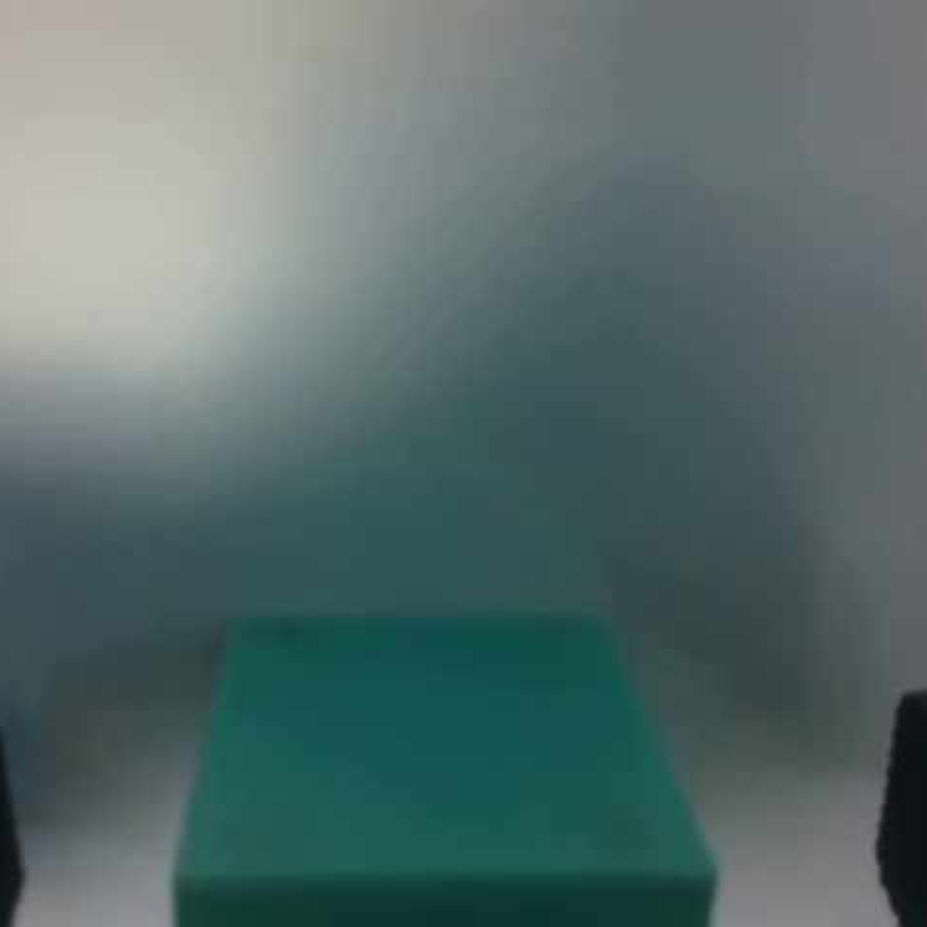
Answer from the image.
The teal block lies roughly 1.9 cm from the fingertips.
